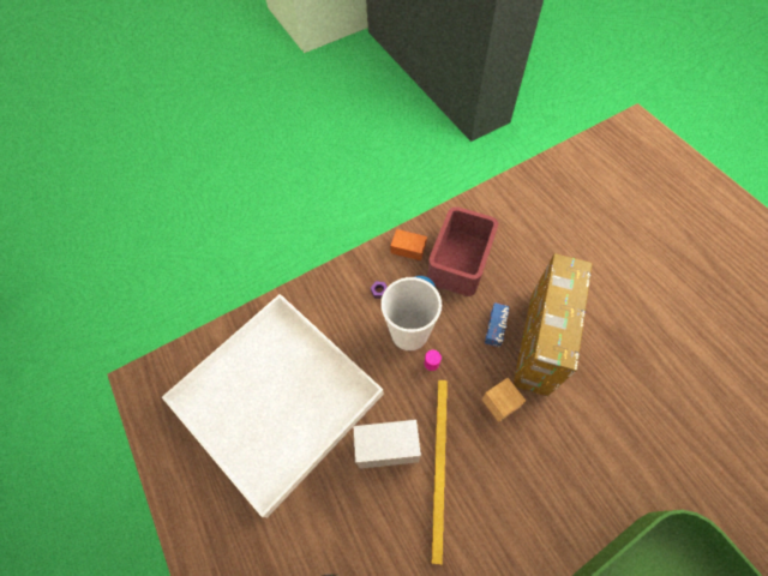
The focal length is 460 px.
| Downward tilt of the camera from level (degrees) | 62 |
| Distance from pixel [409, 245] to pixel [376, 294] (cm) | 10.6 |
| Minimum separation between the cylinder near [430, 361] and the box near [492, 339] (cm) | 8.0 |
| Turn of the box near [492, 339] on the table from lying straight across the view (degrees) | 73 |
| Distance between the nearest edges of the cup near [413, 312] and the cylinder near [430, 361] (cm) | 1.6 |
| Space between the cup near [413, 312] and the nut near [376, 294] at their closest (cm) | 4.5 |
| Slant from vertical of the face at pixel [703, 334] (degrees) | 90 |
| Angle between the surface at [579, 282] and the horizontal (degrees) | 0 |
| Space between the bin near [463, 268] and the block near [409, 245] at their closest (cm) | 2.1 |
